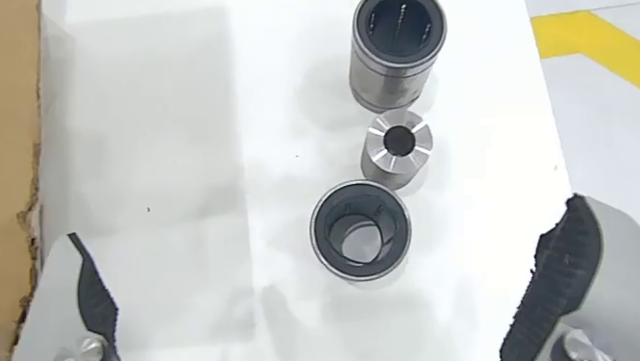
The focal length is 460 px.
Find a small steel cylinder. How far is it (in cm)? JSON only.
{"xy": [397, 149], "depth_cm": 26.0}
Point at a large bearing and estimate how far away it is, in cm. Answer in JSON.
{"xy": [397, 22], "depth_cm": 27.8}
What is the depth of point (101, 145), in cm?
31.2
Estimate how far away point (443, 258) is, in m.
0.30
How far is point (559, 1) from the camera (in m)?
0.98
